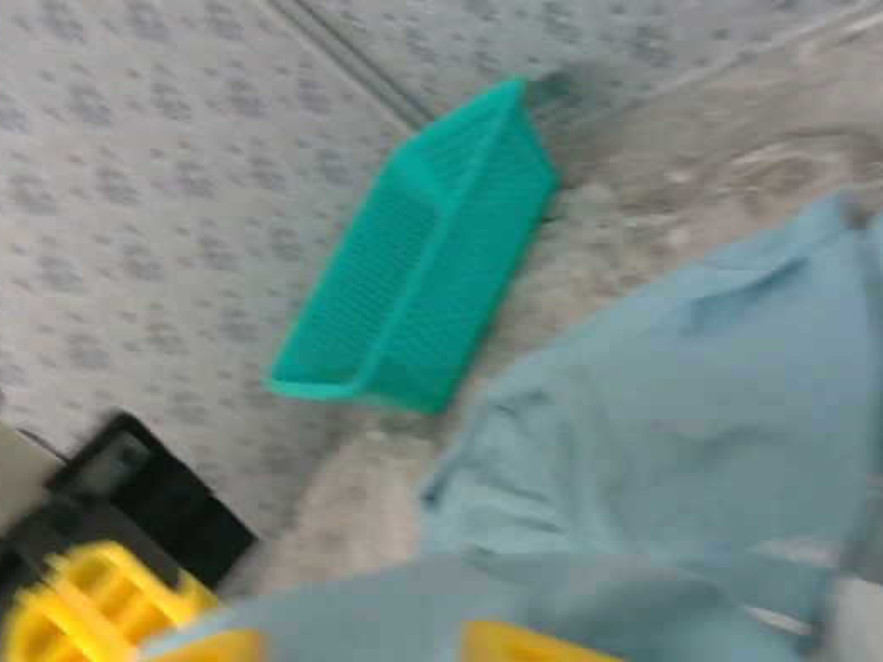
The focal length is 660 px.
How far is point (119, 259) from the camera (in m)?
0.731
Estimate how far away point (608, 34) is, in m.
0.599
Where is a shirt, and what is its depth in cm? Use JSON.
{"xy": [725, 423], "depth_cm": 35.0}
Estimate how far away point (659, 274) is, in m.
0.476
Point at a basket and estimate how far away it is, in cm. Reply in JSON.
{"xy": [429, 279], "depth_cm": 57.4}
